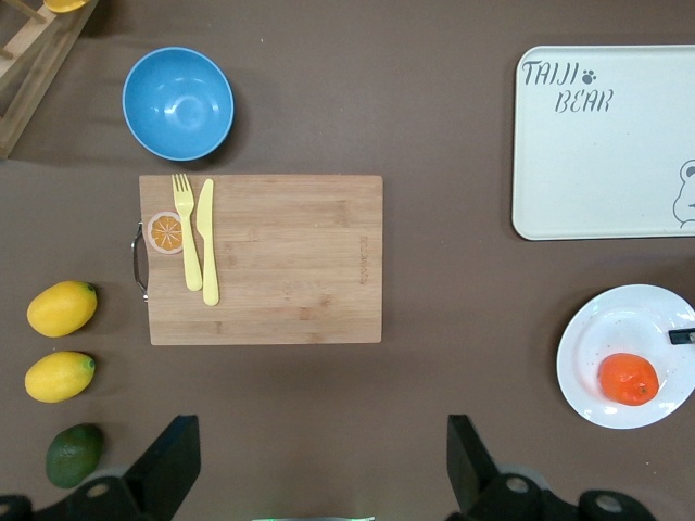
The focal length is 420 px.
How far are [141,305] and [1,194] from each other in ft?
0.774

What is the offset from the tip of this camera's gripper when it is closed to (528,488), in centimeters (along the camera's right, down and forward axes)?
(5.3, -0.8, -6.3)

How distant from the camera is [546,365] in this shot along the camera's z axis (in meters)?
0.642

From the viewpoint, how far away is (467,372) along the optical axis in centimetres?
63.6

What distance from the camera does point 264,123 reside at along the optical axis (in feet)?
1.879

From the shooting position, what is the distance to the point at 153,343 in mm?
594

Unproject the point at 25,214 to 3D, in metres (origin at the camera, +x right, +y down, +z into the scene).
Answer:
(-0.448, -0.070, 0.573)

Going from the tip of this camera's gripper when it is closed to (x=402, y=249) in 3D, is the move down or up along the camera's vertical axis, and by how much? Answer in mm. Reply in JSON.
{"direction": "up", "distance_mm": 85}

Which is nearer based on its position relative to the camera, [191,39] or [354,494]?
[191,39]

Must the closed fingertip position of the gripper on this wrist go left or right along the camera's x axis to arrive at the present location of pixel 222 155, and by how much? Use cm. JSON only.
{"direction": "left", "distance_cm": 16.7}

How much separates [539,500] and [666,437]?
76.8cm

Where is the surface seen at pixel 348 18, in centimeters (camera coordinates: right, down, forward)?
(-0.4, -32.9, 55.9)

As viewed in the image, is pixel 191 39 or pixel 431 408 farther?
pixel 431 408

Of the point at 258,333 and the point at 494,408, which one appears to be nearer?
the point at 258,333

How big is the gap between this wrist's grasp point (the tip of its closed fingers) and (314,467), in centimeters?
54.4

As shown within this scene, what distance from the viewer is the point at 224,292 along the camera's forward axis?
58.7 centimetres

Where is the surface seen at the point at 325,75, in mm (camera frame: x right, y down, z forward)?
(-35, -257, 568)

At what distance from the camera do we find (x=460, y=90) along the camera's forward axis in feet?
1.898

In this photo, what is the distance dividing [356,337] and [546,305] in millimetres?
289

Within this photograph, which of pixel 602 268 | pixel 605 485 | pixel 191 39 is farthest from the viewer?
pixel 605 485

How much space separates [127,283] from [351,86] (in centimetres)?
41.7

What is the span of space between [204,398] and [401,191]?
41.8 centimetres

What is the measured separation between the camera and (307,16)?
1.824 ft

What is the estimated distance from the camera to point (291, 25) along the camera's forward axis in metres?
0.557

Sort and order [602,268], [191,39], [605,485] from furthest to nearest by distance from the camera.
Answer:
1. [605,485]
2. [602,268]
3. [191,39]

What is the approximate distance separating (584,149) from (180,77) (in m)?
0.560

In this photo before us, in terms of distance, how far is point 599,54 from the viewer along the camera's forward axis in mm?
576
